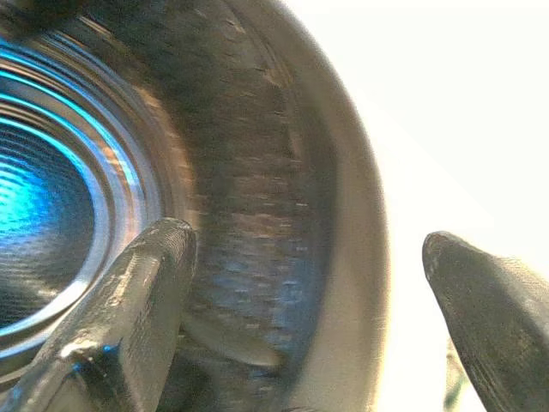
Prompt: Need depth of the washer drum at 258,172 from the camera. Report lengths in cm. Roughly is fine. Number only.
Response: 50

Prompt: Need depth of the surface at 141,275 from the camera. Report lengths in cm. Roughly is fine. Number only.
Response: 7

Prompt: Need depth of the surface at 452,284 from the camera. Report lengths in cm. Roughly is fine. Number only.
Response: 8

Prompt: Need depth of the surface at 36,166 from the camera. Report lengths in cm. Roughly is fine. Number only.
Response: 57

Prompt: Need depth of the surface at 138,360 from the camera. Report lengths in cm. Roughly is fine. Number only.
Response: 6

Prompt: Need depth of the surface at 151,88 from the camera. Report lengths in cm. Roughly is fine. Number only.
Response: 55

